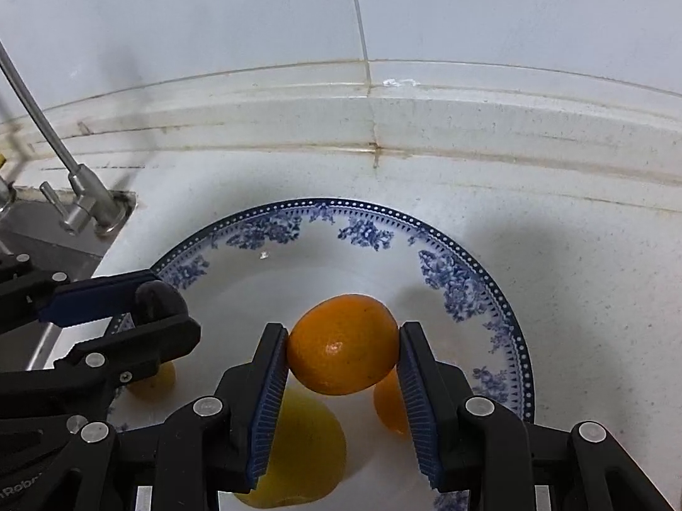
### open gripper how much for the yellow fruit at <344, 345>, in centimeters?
about 3.3 centimeters

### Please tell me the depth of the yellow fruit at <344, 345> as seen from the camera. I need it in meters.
about 0.105 meters

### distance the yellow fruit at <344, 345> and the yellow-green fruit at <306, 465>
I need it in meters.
about 0.047 meters

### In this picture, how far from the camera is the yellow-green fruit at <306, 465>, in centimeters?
about 11.1 centimeters

